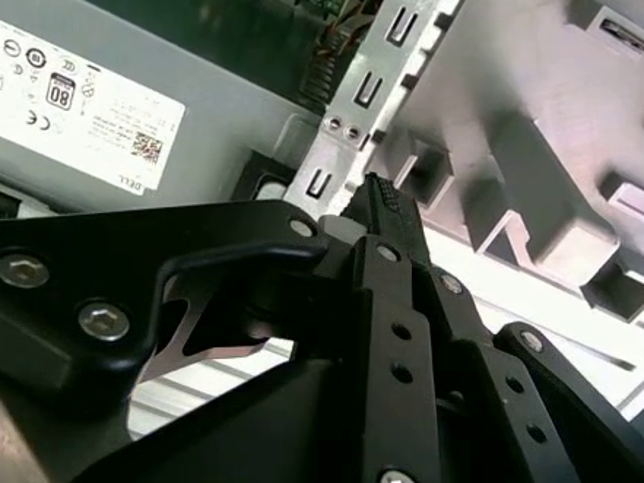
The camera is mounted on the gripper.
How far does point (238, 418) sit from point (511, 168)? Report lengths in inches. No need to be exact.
11 inches
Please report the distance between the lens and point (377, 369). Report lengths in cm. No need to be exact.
8 centimetres
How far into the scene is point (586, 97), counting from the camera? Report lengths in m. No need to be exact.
0.34 metres
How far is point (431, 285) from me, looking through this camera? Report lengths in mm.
125 millimetres
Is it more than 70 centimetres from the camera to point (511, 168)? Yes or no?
No
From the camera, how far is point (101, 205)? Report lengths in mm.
230 millimetres
